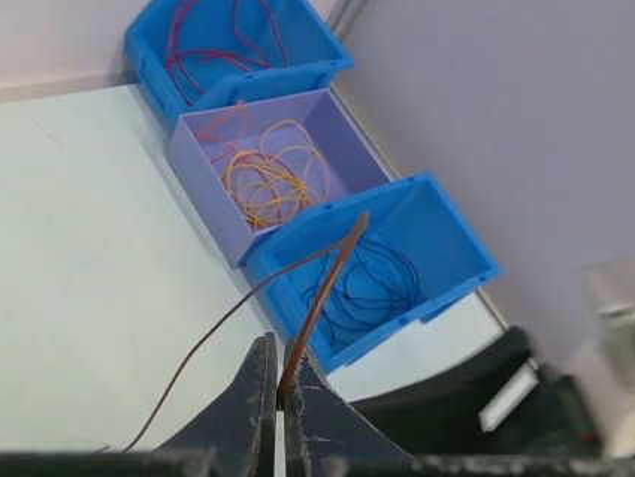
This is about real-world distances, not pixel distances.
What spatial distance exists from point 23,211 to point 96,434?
24.2 centimetres

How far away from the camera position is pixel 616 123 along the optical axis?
704 millimetres

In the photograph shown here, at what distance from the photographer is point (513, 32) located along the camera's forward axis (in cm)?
76.1

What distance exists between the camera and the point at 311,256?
0.706 m

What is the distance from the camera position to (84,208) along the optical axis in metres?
0.616

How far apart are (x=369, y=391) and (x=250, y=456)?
597 mm

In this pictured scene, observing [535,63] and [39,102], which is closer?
[39,102]

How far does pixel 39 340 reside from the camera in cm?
52.0

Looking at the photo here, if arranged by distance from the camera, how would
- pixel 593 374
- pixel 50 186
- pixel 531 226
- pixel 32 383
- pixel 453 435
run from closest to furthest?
pixel 593 374
pixel 453 435
pixel 32 383
pixel 50 186
pixel 531 226

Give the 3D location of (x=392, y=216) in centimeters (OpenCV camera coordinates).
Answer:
(9.5, -2.8, 75.7)

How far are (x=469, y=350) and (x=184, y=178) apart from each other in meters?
0.415

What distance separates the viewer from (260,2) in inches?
31.11

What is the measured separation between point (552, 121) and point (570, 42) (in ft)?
0.306

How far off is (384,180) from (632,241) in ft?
1.011

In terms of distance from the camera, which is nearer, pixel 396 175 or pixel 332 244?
pixel 332 244

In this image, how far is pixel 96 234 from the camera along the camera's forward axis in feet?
1.986

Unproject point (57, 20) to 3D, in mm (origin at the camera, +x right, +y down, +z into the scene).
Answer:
(-284, -237, 636)

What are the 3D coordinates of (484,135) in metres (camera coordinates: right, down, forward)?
(0.229, -0.140, 0.825)

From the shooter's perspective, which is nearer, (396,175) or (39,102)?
(39,102)

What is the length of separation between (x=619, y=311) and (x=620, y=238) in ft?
1.885

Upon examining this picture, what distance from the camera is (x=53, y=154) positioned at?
2.081 feet

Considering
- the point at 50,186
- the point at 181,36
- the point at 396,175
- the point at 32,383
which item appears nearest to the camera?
the point at 32,383

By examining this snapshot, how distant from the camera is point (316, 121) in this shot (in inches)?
31.84
